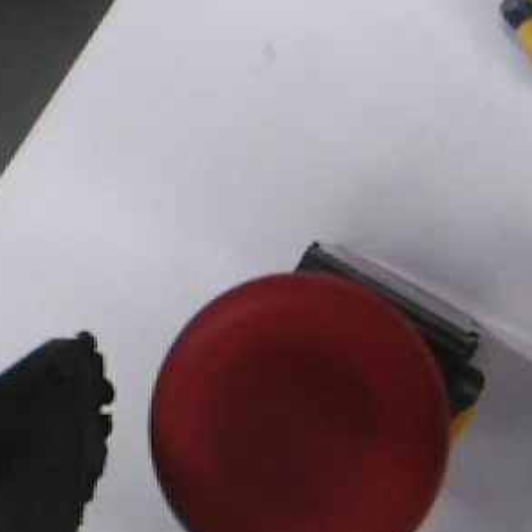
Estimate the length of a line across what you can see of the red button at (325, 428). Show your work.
Real span ≈ 3.7 cm
Edge pixels: (152, 428), (448, 428)
Span in pixels = 448 − 152 = 296 px
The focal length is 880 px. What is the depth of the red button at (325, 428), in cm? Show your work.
Depth = focal length × real span / span in pixels = 880 × 3.7 / 296 = 11.0 cm
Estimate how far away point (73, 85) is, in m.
0.194
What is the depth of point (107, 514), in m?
0.190
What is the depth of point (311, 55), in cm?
18.8
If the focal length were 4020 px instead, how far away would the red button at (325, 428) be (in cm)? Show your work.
Depth = focal length × real span / span in pixels = 4020 × 3.7 / 296 = 50.2 cm
